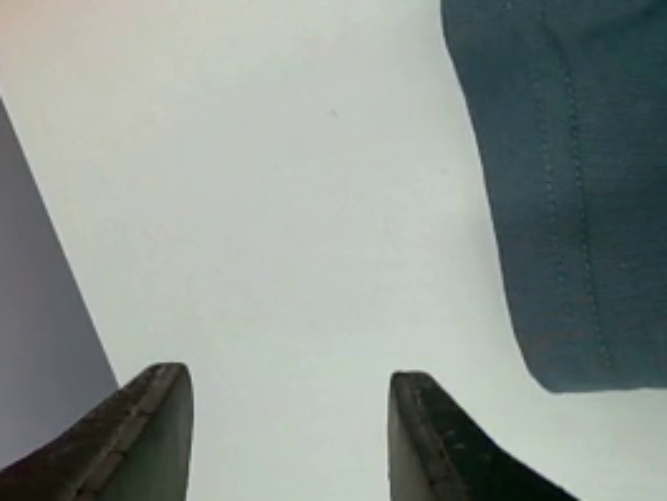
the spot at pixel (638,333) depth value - 18.6 centimetres
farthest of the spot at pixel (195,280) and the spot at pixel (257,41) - The spot at pixel (195,280)
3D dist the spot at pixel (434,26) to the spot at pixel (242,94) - 6.4 centimetres
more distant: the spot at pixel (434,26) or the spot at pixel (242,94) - The spot at pixel (242,94)
